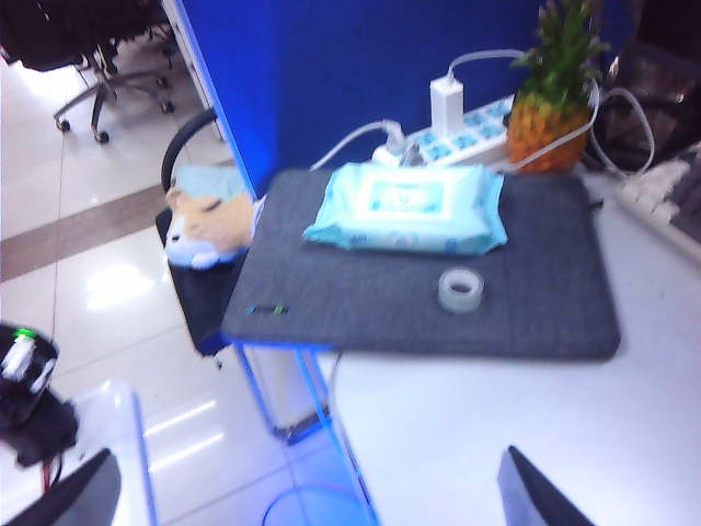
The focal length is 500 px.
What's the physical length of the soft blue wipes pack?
215 mm
